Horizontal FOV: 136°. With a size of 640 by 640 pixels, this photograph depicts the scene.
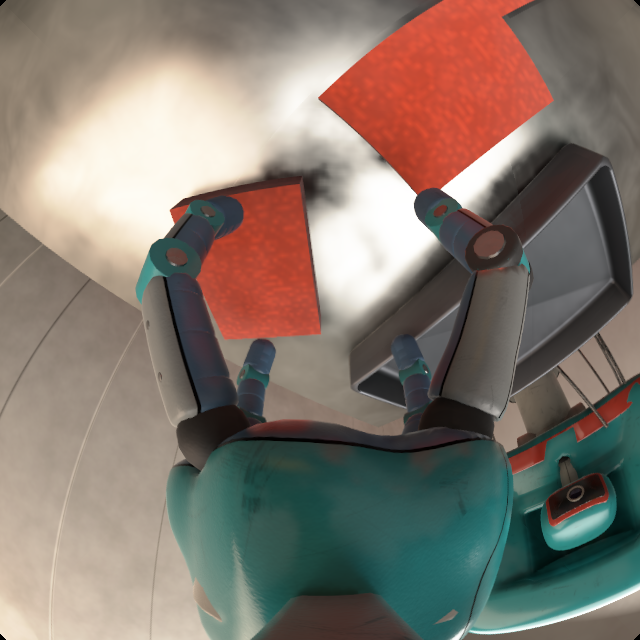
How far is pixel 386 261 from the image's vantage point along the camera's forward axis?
0.162 metres

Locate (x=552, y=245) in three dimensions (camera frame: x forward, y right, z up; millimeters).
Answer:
(138, 167, 53)

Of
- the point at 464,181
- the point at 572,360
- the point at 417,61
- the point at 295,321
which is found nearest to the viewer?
the point at 417,61

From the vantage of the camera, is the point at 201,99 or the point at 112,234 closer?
the point at 201,99

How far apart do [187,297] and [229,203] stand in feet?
0.169

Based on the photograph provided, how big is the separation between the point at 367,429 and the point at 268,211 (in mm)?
1598

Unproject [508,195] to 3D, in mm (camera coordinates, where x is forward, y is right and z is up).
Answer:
(124, 115, 76)

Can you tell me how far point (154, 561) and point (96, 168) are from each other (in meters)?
0.948

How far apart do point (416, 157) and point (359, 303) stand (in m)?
0.106

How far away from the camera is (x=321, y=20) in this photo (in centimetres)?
6.8

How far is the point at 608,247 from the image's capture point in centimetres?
12.6

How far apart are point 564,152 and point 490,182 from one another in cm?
5.9

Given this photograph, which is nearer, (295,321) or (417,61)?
(417,61)

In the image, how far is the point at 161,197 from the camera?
13.0 cm

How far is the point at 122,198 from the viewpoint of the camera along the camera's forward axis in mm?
126

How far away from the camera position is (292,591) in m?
0.020

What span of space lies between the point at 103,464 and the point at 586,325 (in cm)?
106.8

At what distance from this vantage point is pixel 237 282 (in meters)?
0.152

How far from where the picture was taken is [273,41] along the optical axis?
7.5cm

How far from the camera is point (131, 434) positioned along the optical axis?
66.6 cm

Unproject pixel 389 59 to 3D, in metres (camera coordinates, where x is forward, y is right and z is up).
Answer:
(0.071, 0.028, 0.106)

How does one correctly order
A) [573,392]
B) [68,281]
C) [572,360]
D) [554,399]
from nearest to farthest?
[554,399] → [68,281] → [573,392] → [572,360]

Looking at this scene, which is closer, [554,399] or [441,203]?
[441,203]
